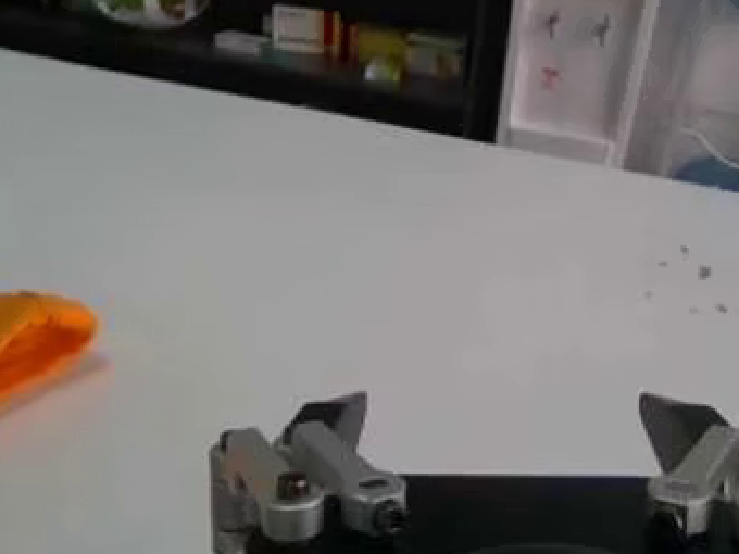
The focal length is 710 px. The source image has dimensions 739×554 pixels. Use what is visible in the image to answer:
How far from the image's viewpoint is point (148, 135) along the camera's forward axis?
63.8cm

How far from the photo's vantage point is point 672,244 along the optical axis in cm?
51.3

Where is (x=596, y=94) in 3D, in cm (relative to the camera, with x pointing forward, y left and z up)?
(150.5, -50.3, 40.4)

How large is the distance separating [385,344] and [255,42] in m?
1.676

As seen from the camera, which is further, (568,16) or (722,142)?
(722,142)

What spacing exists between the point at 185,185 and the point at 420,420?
0.970 ft

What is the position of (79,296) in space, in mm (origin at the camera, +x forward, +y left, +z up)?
(447, 168, -11)

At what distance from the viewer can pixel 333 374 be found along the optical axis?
1.289 feet

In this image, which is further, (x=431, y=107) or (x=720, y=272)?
(x=431, y=107)

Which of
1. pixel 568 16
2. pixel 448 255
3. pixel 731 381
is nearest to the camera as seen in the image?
pixel 731 381

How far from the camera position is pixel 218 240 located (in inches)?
19.72

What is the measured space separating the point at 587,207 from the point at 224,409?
330 mm

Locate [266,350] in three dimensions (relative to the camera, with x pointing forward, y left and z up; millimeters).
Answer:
(408, 55, -40)

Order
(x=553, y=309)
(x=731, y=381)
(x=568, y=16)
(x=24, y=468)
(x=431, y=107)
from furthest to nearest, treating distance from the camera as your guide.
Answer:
(x=431, y=107) → (x=568, y=16) → (x=553, y=309) → (x=731, y=381) → (x=24, y=468)

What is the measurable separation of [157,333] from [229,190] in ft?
0.565

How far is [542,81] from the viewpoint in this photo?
1.527 meters

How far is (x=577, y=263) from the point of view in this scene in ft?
1.599

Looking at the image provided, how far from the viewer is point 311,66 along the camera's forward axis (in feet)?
6.003

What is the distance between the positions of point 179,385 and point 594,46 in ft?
4.341

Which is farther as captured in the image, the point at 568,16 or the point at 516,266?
the point at 568,16

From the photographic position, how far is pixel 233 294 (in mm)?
452

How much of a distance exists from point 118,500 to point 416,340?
0.172m

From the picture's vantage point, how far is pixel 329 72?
1806mm
